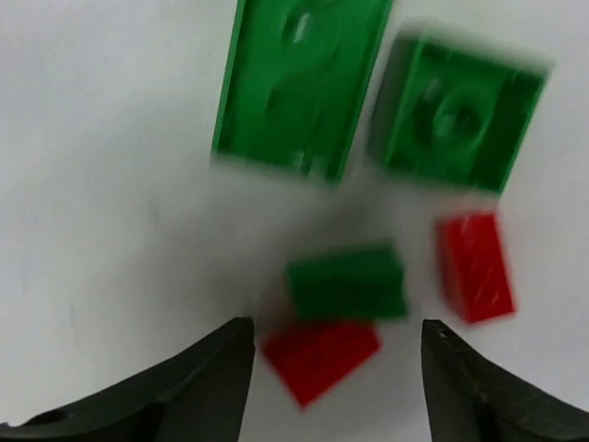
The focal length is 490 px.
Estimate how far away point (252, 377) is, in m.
0.160
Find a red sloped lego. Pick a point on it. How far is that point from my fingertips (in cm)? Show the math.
Where the fingertips would meet: pixel (334, 329), depth ~ 14.9 cm
Red sloped lego: pixel (316, 356), depth ~ 14.4 cm
Forward = object depth - fingertip depth = 14.4 - 14.9 = -0.5 cm
Right of the fingertips ~ -0.5 cm
Down from the fingertips ~ 0.7 cm
Total distance = sqrt(forward**2 + right**2 + down**2) = sqrt((-0.5)**2 + (-0.5)**2 + 0.7**2) = 1.0 cm
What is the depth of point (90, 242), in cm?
13.0
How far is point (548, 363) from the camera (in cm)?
18.0
